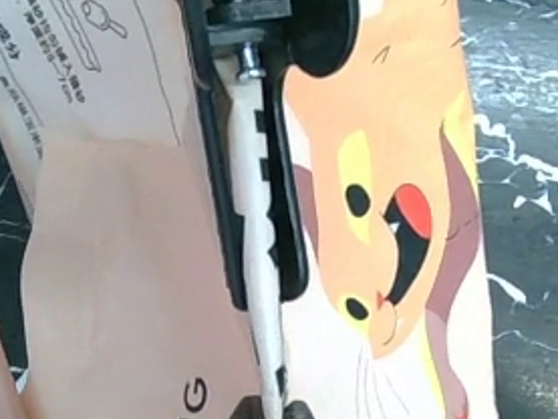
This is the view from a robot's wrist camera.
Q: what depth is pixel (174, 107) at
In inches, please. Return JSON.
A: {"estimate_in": 6.3}
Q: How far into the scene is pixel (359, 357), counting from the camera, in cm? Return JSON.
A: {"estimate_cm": 18.1}
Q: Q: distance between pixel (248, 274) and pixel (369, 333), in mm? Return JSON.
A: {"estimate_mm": 76}
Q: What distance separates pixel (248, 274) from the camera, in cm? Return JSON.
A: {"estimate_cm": 11.8}
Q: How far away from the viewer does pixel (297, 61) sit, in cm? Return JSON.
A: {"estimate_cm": 11.2}
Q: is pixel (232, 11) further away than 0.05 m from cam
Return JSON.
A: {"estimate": true}
